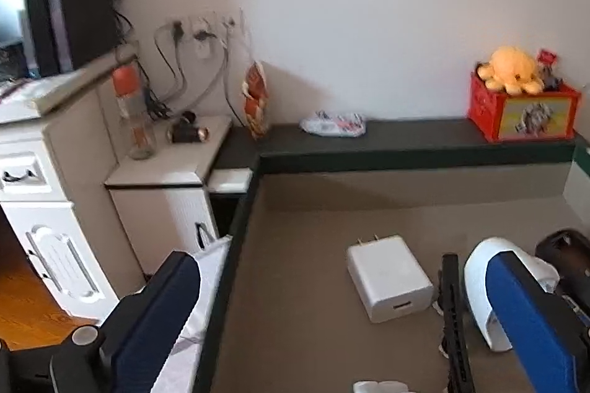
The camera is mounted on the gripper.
The real width of the white charger at pixel x=391, y=281 is roughly 0.04 meters.
From the lens, the white charger at pixel x=391, y=281 is about 0.21 meters away.
